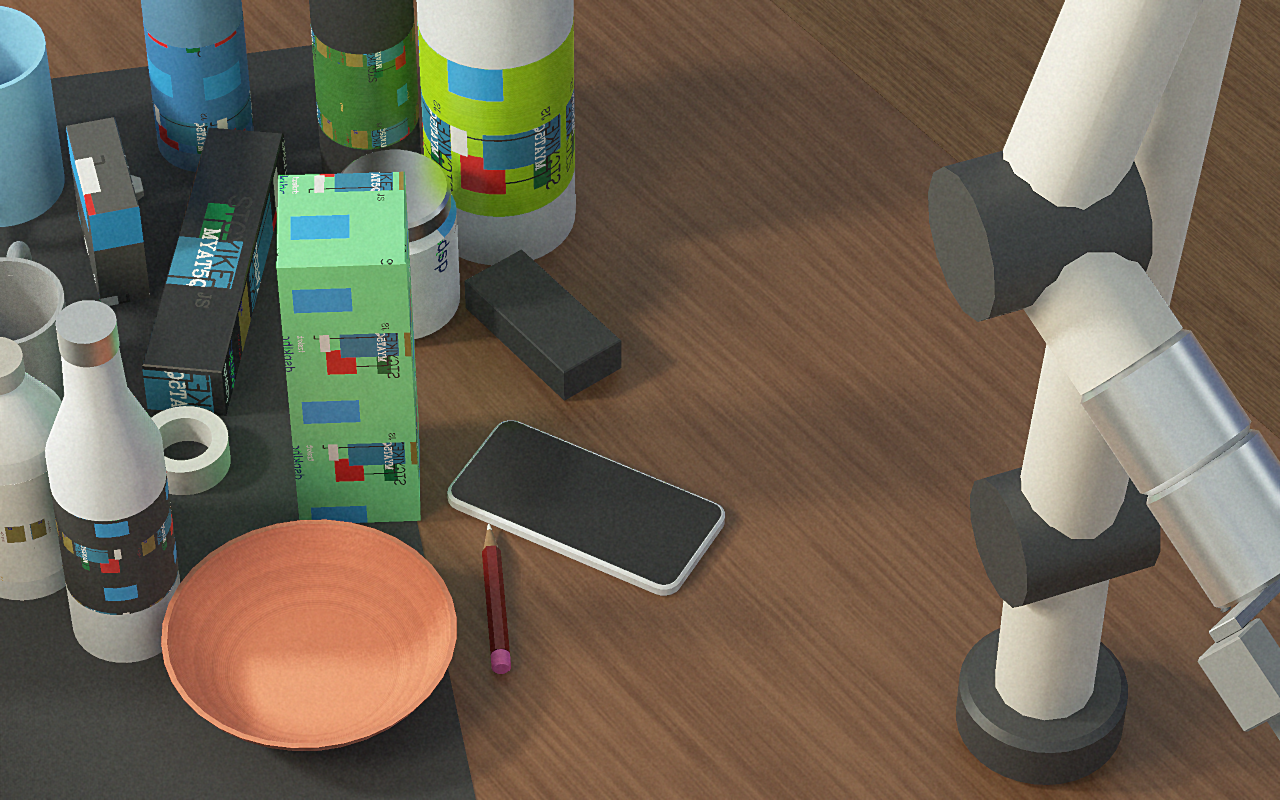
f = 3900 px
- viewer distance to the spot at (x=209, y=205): 2.27 meters
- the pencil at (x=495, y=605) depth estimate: 2.10 meters
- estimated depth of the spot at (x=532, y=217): 2.27 meters
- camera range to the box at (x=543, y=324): 2.22 meters
